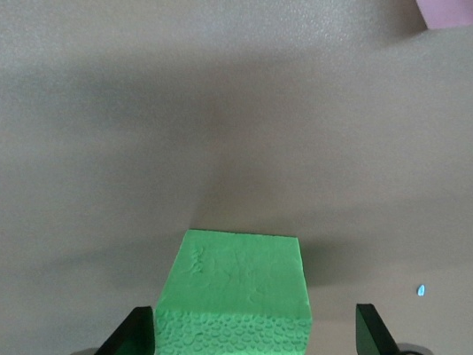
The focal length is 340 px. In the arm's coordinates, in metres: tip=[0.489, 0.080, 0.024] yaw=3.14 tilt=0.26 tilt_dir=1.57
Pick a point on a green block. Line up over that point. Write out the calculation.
Green block: at (233, 312)
Going straight down, the gripper lands at: (255, 311)
Gap right in the picture ≈ -0.005 m
Gap up in the picture ≈ 0.025 m
Picture right, in the arm's axes = (cos(yaw), sin(yaw)) = (cos(3.14), sin(3.14)) = (-1.000, 0.002)
Picture up, in the arm's axes = (-sin(yaw), cos(yaw)) = (-0.002, -1.000)
Move = gap right * picture right + gap up * picture up = -0.005 * (-1.000, 0.002) + 0.025 * (-0.002, -1.000) = (0.005, -0.025) m
Goal = tip + move = (0.489, 0.080) + (0.005, -0.025) = (0.494, 0.055) m
Distance to move = sqrt(0.005^2 + (-0.025)^2) = 0.025 m
Lined up before moving (within 0.02 m)? 0.025 >= 0.02, so no
